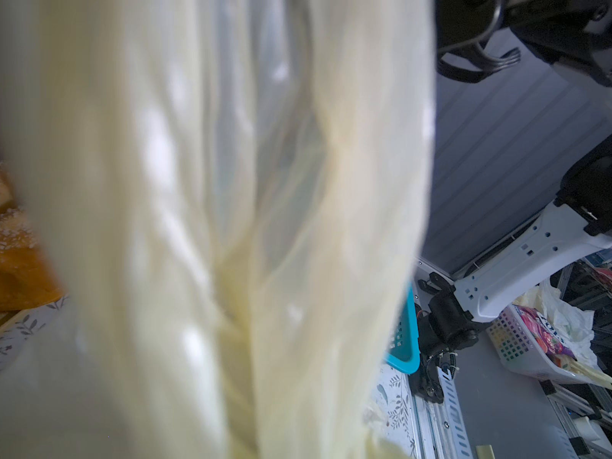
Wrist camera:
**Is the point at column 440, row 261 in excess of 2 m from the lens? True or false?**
False.

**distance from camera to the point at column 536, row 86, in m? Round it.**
Maybe 0.51 m.

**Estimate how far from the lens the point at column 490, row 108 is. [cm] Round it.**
Roughly 54 cm from the viewpoint.

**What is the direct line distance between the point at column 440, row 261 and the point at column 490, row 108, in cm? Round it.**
approx 42 cm

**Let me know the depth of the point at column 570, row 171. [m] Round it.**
0.31 m or so.

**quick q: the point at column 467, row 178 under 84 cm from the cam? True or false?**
True.

